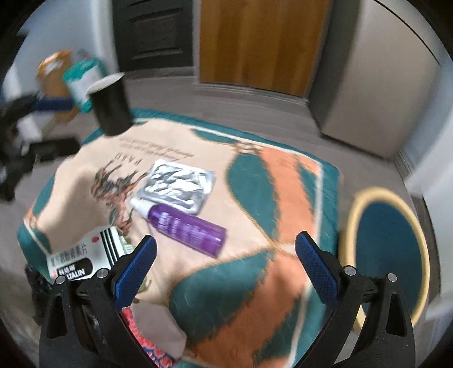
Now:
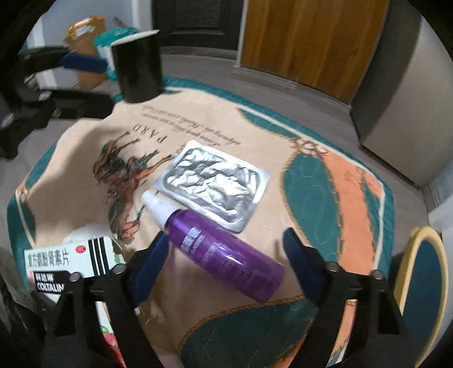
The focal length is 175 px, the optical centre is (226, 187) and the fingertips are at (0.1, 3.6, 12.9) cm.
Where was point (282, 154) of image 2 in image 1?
[225, 157]
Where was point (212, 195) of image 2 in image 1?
[176, 193]
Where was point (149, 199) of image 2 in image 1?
[135, 203]
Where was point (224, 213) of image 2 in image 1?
[185, 203]
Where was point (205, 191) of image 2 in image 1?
[170, 191]
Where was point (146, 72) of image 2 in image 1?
[117, 110]
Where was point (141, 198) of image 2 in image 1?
[130, 203]
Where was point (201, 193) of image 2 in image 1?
[168, 193]
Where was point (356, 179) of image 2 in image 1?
[290, 164]
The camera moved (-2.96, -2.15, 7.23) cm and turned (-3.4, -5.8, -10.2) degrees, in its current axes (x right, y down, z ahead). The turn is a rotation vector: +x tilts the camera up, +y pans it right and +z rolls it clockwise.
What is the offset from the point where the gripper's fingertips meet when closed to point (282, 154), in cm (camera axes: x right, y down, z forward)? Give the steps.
Same point in image 1: (225, 157)
Lens distortion: too large to triangulate
Depth ≈ 19.3 cm
Right of the camera ≈ 6.5 cm
Down from the camera ≈ -3.8 cm
From the fingertips = (right, down, depth) − fingertips = (6.5, -3.8, 19.3) − (0.1, 3.6, 12.9) = (6.4, -7.4, 6.4) cm
Would closing now pinch that exact spot? no
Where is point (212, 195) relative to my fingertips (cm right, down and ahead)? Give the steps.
Same point in image 1: (176, 193)
Lens distortion: small
With the camera's turn undone = (176, 193) rotated by (3.4, 5.8, 10.2) degrees = (195, 175)
Disparity in y = 175 − 195 = -20 px
Pixels from centre = 175 − 187 = -12 px
Depth = (focal length × move down − pixels from centre × move ahead) / disparity = (175 × (-2.15) − (-12) × 7.23) / (-20) = (-376.25 − (-86.76)) / (-20) = -289.49 / (-20) = 14.5 cm
Right of the camera = (x − centre x) × depth / focal length = (212 − 226) × 14.5 / 175 = -1.2 cm
Down from the camera = (y − centre y) × depth / focal length = (195 − 187) × 14.5 / 175 = 0.7 cm
From the fingertips = (right, down, depth) − fingertips = (-1.2, 0.7, 14.5) − (0.1, 3.6, 12.9) = (-1.3, -2.9, 1.6) cm
Would closing now pinch that exact spot? no
